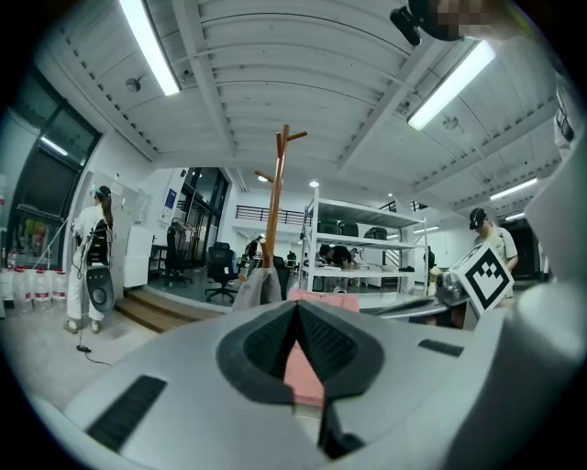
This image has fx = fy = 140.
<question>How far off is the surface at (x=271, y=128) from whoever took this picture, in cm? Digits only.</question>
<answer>166.1</answer>
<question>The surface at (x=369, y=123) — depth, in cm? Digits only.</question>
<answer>129.8</answer>
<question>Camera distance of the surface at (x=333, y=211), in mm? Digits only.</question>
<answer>1819</answer>
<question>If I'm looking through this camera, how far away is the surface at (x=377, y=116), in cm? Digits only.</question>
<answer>113.2</answer>
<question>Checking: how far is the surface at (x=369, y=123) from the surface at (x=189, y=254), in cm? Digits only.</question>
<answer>542.9</answer>
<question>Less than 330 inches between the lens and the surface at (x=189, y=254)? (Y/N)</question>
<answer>Y.</answer>
